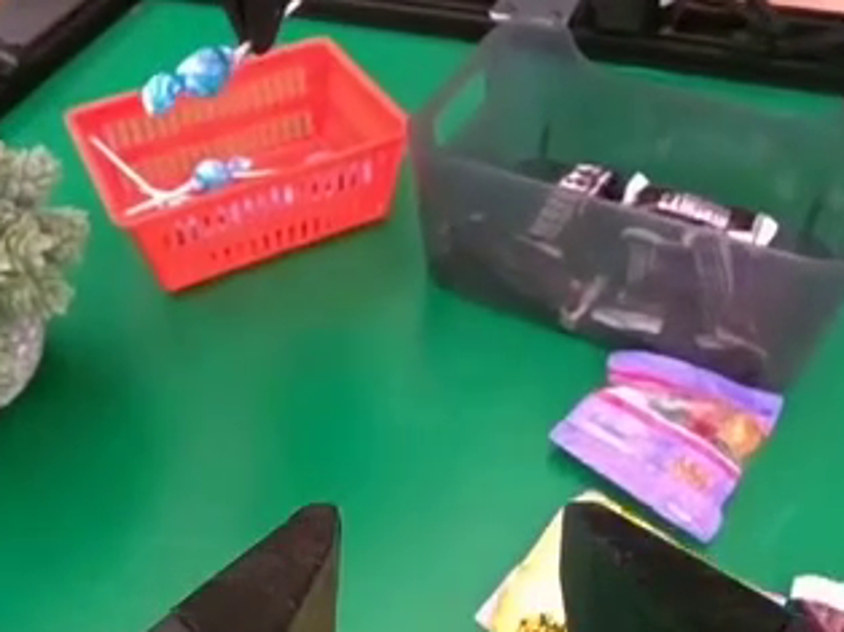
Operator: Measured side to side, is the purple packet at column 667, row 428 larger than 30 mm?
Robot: Yep.
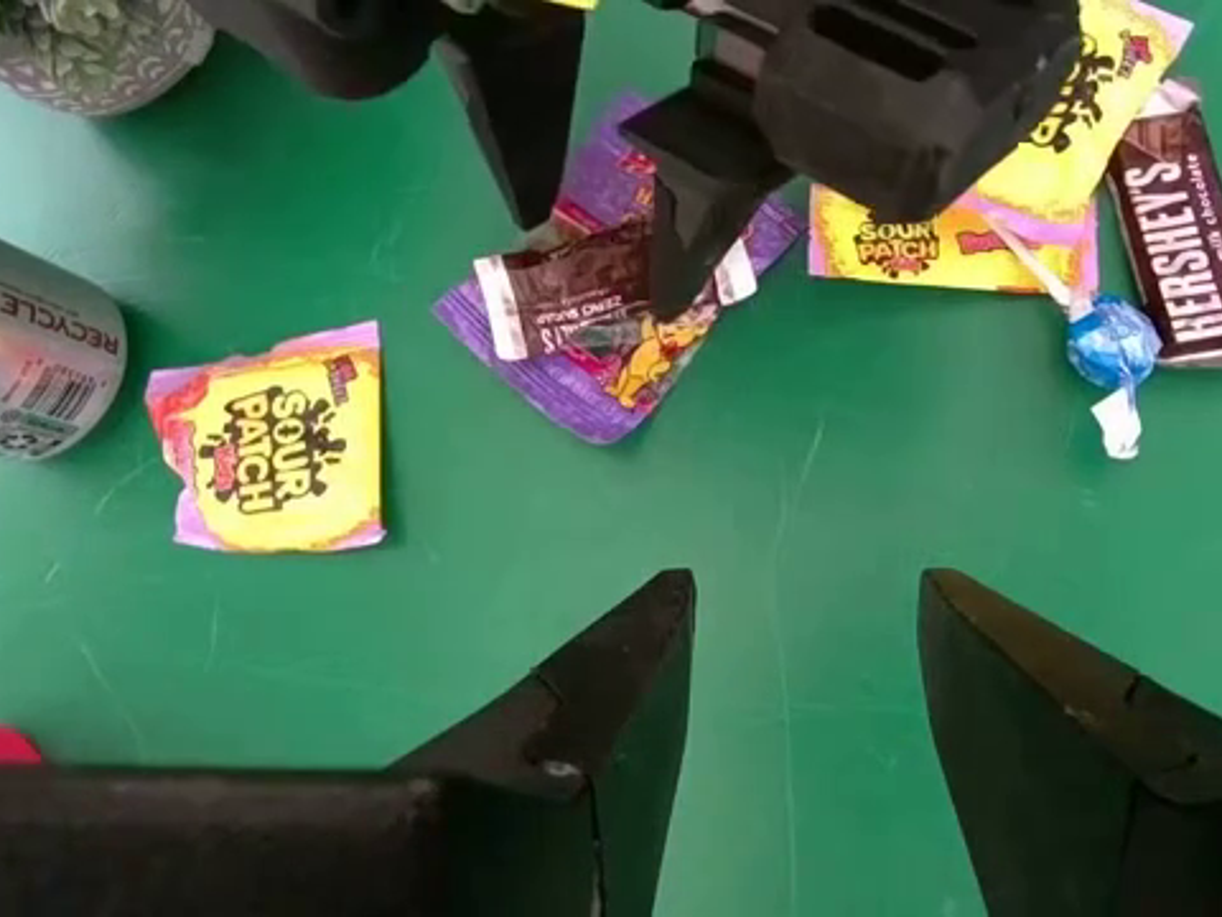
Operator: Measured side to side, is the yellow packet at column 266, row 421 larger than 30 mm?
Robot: Yep.
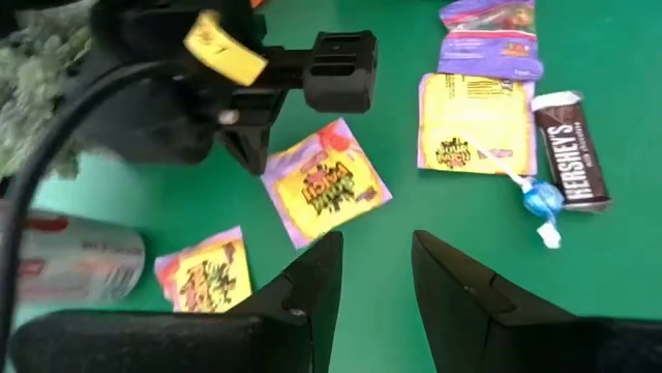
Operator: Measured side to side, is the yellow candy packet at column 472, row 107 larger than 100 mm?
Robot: Nope.
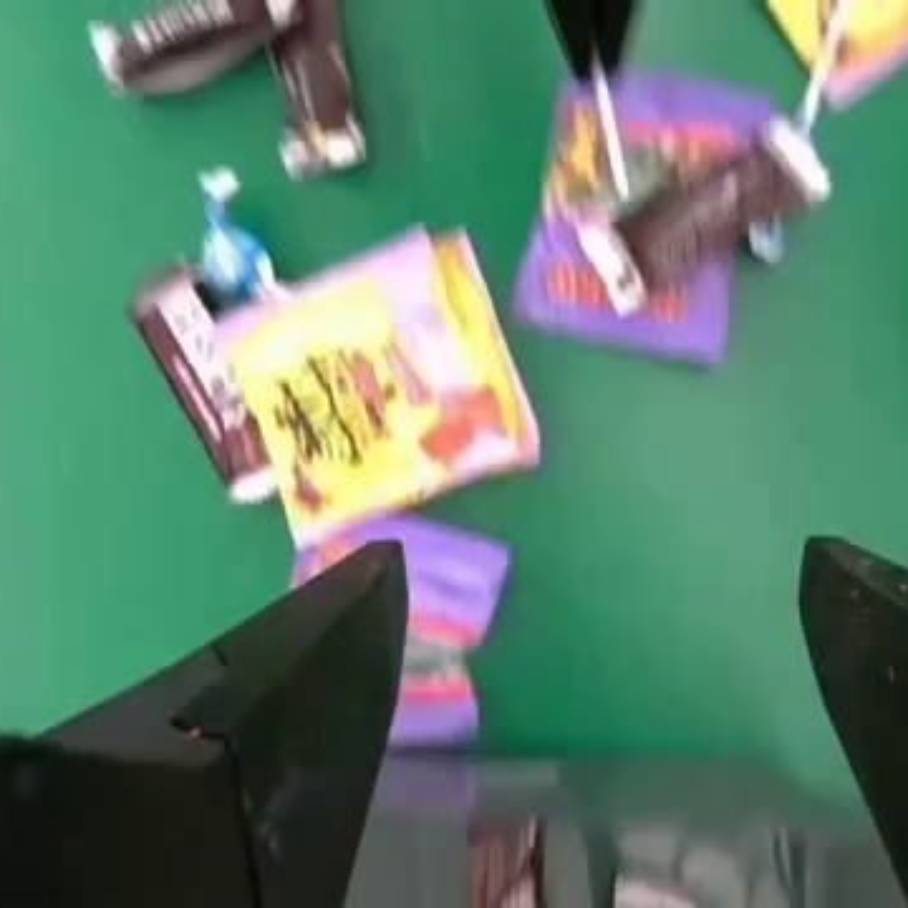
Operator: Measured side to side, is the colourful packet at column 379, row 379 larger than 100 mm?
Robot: Nope.
